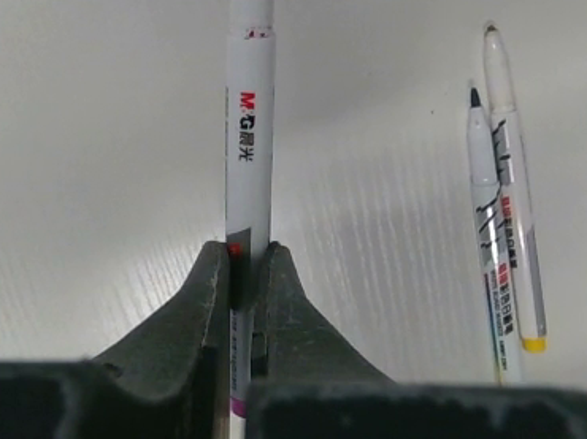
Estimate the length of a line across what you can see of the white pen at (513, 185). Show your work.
Physical size ≈ 12.9 cm
Opposite edges: (492, 23), (536, 350)
Apparent size = √((536 - 492)² + (350 - 23)²) = 330 px
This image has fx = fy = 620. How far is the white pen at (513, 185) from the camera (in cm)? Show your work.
Distance = focal length × physical size / apparent size = 620 × 12.9 / 330 = 24.2 cm
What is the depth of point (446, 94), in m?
0.23
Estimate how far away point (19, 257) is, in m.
0.22
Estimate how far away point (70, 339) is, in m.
0.23
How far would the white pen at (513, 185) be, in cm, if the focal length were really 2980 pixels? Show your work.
Distance = focal length × physical size / apparent size = 2980 × 12.9 / 330 = 116.5 cm
